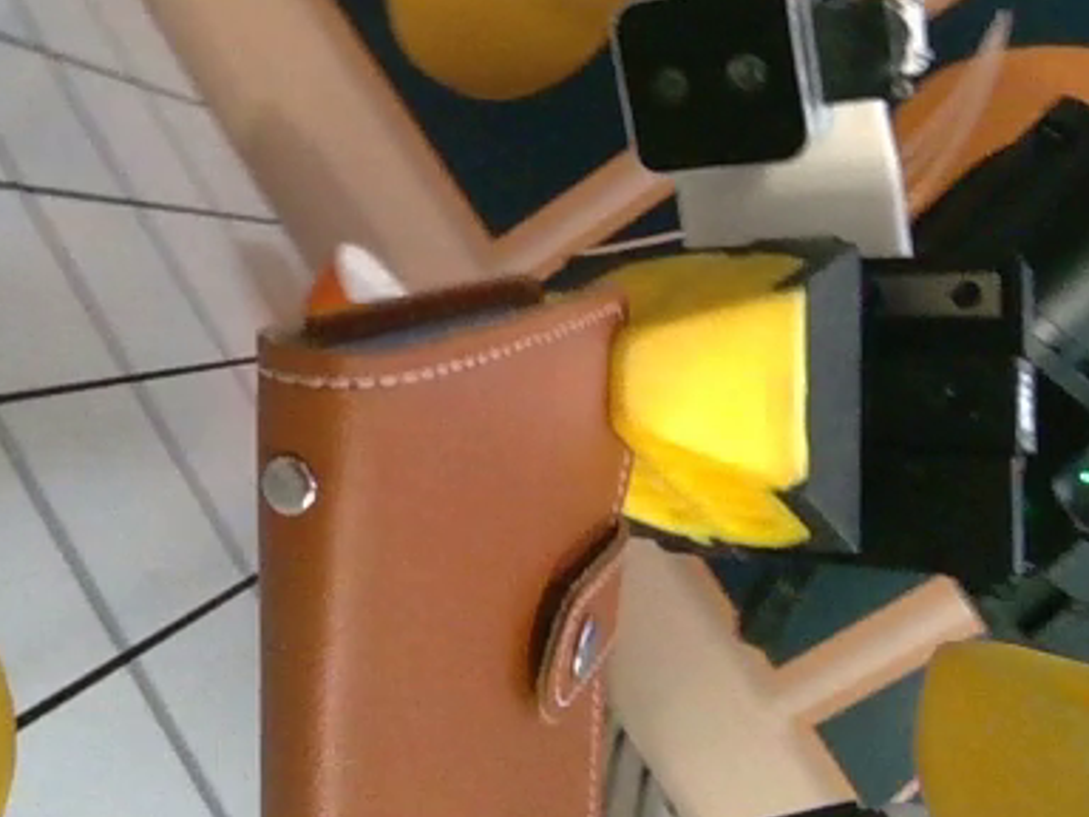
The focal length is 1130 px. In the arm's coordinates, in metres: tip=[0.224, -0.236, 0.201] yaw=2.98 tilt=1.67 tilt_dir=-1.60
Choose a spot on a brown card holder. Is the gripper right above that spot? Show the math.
Brown card holder: pixel (443, 463)
Spot straight below the gripper: below the picture
Error right in the picture ≈ 0.001 m
Error up in the picture ≈ 0.049 m
Picture right, in the arm's axes = (cos(yaw), sin(yaw)) = (cos(2.98), sin(2.98)) = (-0.987, 0.161)
Picture up, in the arm's axes = (-sin(yaw), cos(yaw)) = (-0.161, -0.987)
Move = error right · picture right + error up · picture up = 0.001 · (-0.987, 0.161) + 0.049 · (-0.161, -0.987) = (-0.009, -0.048) m
Goal = tip + move = (0.224, -0.236) + (-0.009, -0.048) = (0.215, -0.284) m
Distance to move = √((-0.009)² + (-0.048)²) = 0.049 m
Lined up (within 0.02 m)? 0.049 ≥ 0.02, so no
